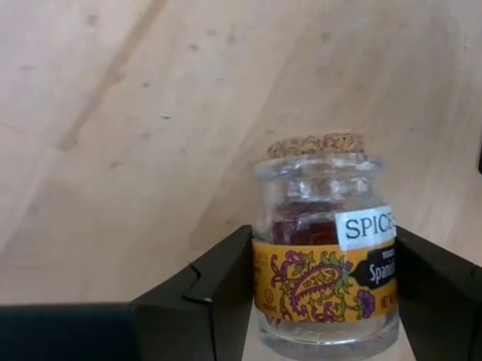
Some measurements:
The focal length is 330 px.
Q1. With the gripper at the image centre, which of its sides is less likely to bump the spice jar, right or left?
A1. left

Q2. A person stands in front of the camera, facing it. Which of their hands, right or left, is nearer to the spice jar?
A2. left

